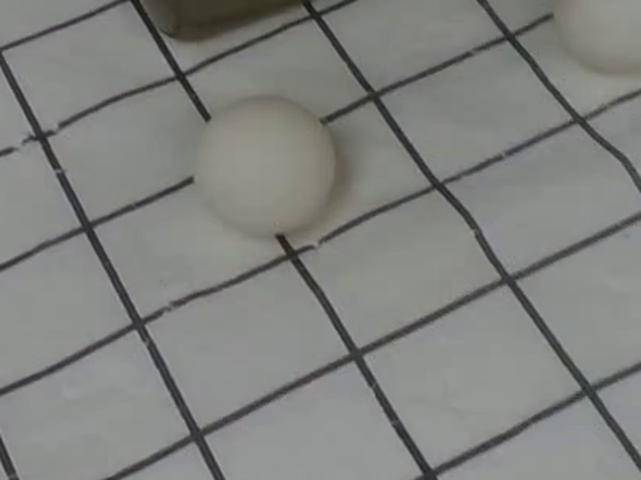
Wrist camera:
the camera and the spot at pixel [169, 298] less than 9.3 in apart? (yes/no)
no
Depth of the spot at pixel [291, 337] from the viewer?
15.6 in
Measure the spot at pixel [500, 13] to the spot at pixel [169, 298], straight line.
5.6 in
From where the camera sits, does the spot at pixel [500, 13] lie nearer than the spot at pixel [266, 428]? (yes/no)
no
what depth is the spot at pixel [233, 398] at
15.3 in
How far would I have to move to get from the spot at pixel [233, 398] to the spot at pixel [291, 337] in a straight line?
1.0 in
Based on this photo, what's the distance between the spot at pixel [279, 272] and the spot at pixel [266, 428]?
1.9 in
